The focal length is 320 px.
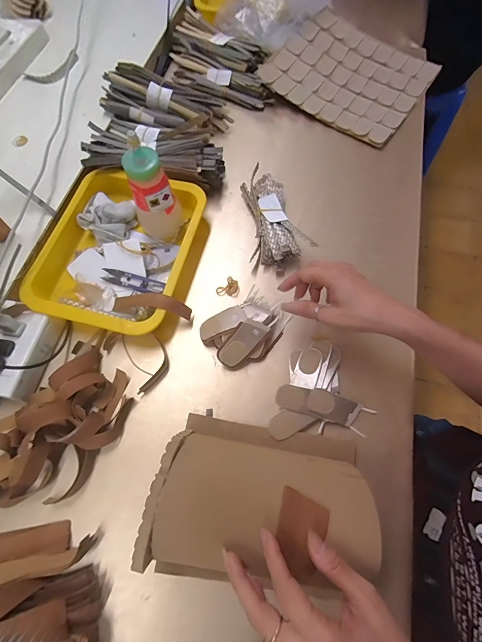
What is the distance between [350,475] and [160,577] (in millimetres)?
229

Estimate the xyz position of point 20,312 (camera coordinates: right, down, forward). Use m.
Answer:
(-0.286, -0.011, 0.429)

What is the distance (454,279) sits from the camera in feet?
4.299

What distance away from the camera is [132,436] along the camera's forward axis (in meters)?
0.399

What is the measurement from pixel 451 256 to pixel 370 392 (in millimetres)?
1257

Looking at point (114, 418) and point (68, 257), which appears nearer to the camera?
point (114, 418)

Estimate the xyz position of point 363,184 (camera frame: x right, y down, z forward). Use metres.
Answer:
(0.213, -0.236, 0.556)

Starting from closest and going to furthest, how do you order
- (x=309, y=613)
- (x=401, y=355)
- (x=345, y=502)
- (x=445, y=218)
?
(x=309, y=613), (x=345, y=502), (x=401, y=355), (x=445, y=218)

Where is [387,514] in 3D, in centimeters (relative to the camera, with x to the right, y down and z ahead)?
(16.8, 22.2, 36.0)

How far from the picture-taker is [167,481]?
28.5cm

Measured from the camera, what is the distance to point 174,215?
19.65 inches

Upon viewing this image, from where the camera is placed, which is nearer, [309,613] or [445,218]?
[309,613]

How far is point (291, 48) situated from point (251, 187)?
0.359 meters

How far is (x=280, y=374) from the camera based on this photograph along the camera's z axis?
42.7 centimetres

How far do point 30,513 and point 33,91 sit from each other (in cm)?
68.3

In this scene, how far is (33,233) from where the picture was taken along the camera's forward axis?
48.0 cm

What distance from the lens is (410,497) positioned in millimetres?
371

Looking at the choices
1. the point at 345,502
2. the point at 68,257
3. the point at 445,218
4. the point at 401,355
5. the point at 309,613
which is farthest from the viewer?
the point at 445,218

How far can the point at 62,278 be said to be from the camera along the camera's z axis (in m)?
0.484

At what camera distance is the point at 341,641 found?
20.6cm

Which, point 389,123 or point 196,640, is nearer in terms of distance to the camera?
point 196,640

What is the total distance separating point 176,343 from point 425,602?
41.3cm

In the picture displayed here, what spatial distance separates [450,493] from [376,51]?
818 millimetres
